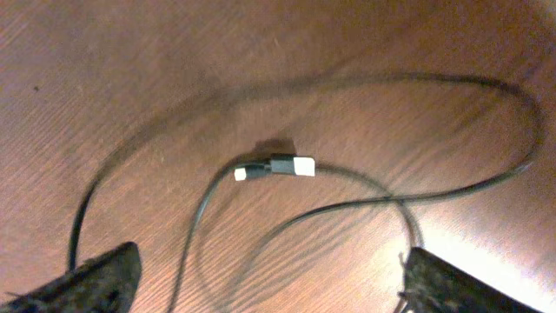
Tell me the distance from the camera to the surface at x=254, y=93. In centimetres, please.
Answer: 20.8 centimeters or so.
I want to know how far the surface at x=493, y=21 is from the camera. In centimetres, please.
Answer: That's 19.9 centimeters.
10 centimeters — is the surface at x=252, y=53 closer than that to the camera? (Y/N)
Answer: N
